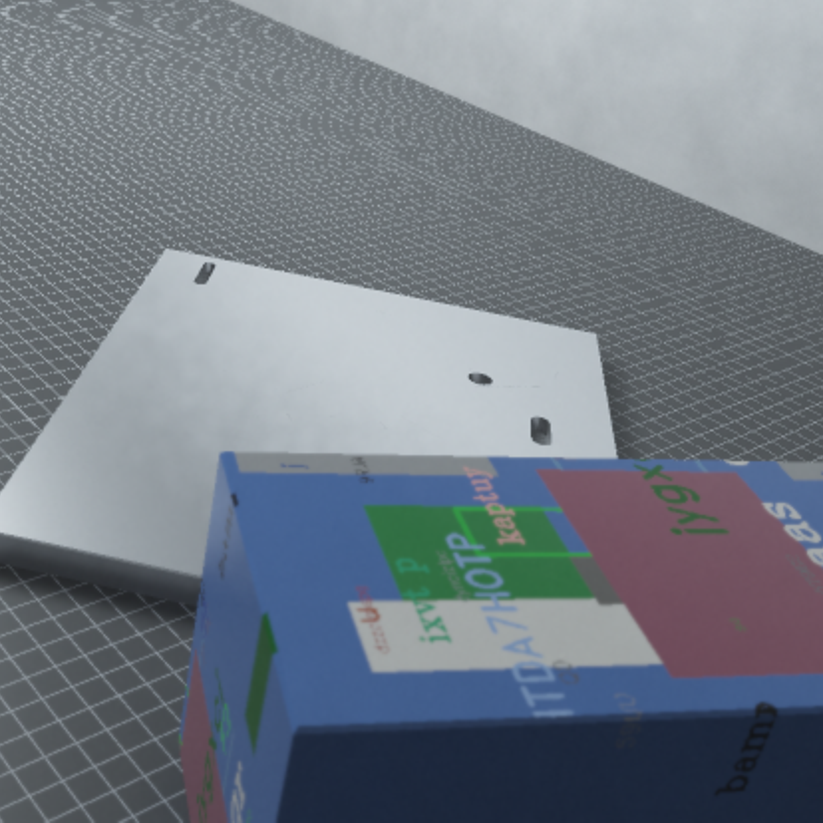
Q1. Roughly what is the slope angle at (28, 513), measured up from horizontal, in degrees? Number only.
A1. 0

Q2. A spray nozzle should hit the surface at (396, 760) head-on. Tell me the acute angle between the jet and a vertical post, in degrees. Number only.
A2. 90

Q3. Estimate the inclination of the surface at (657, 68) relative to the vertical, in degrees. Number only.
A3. 0

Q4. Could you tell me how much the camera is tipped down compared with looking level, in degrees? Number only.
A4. 29

